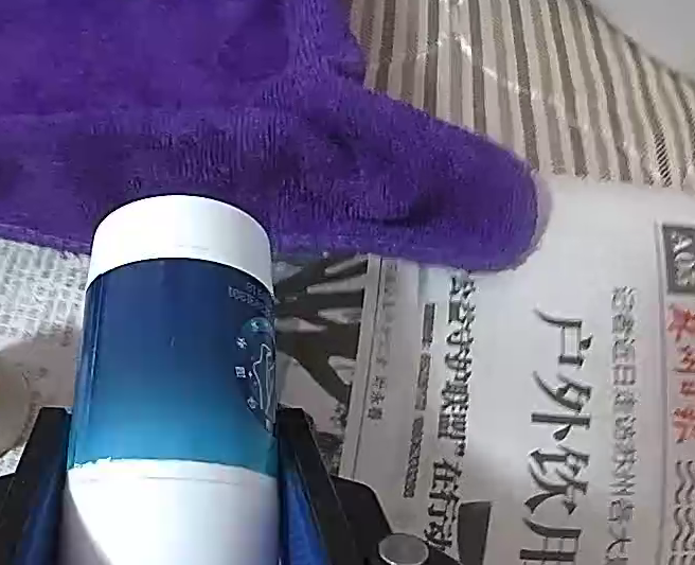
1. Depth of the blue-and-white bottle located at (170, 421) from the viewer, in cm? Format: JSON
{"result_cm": 9.0}
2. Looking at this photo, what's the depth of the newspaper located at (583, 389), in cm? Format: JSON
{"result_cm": 15.1}
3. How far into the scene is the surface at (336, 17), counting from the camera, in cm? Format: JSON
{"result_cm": 16.3}
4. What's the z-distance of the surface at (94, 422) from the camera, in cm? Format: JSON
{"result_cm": 9.1}
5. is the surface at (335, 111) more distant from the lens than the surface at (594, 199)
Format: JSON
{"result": false}
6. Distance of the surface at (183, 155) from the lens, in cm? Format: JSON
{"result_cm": 14.4}
